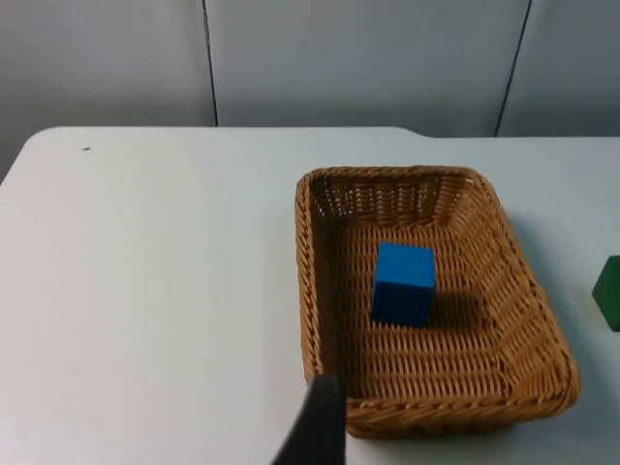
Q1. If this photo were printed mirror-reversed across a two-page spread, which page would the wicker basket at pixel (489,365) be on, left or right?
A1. left

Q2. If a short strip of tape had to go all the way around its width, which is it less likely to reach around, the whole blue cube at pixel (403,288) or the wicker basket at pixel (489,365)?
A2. the wicker basket

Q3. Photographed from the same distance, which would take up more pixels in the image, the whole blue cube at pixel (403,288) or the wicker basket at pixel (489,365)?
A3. the wicker basket

